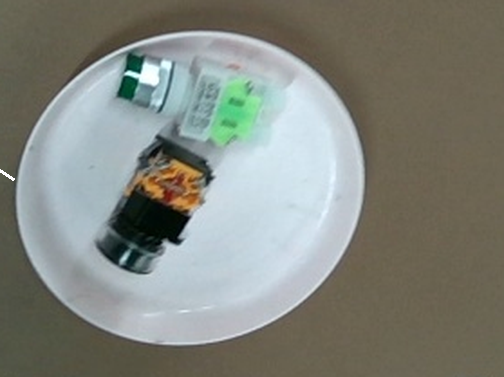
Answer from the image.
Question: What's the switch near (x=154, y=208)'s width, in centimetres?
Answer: ~3.6 cm.

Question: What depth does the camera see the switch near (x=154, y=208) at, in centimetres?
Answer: ~35.9 cm.

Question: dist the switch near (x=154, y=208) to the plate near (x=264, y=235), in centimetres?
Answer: ~8.0 cm.

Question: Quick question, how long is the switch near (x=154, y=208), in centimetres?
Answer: ~7.1 cm.

